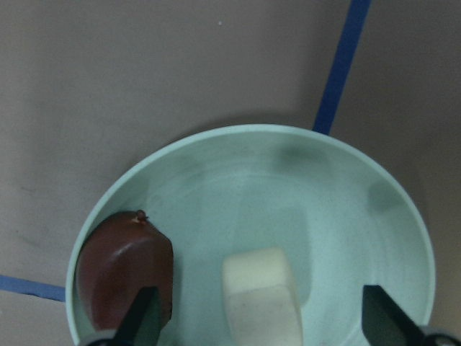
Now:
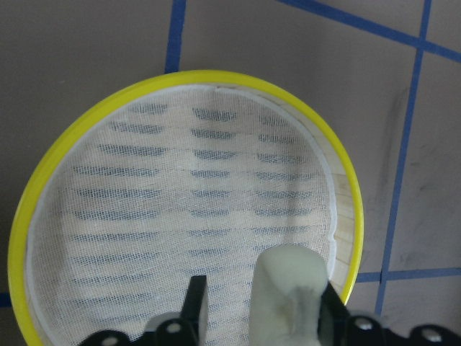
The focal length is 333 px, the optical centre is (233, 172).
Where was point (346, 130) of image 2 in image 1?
out of view
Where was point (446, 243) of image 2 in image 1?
out of view
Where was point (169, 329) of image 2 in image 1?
on the gripper
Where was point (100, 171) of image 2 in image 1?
out of view
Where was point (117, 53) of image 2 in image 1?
out of view
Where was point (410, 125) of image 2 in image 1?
out of view
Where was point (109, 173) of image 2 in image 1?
out of view
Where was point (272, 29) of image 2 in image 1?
out of view
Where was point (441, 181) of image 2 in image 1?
out of view
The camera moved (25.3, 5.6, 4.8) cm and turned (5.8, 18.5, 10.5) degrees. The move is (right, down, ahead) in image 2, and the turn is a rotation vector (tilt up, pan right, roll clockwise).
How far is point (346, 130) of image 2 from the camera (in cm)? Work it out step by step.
Same point in image 1: out of view, so can't triangulate
Estimated depth ≈ 30.4 cm
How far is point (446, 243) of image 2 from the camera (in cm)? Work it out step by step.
Same point in image 1: out of view, so can't triangulate
Estimated depth ≈ 38.0 cm
